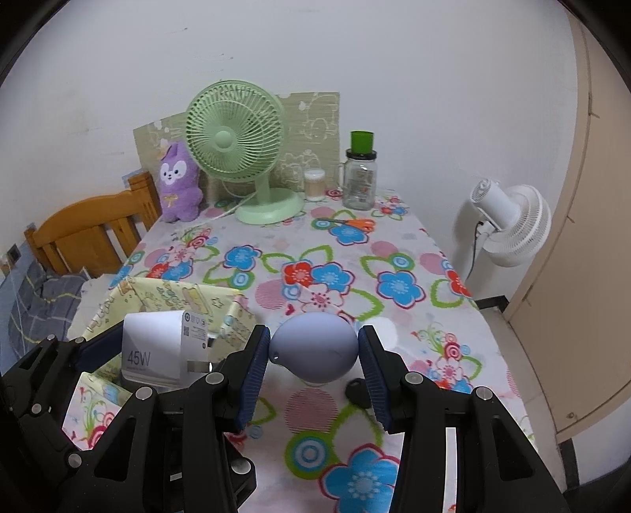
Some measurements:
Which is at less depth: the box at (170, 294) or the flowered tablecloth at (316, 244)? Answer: the box
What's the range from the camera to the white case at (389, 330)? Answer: approx. 29.1 cm
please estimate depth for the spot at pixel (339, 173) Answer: approx. 64.6 cm
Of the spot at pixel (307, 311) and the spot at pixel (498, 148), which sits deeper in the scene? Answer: the spot at pixel (498, 148)
